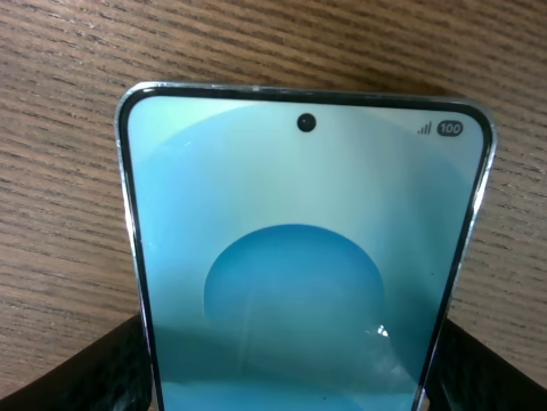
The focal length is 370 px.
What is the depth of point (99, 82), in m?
0.073
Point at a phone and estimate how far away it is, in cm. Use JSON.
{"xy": [304, 190], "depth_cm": 7.0}
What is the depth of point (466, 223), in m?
0.074
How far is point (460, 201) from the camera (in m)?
0.072
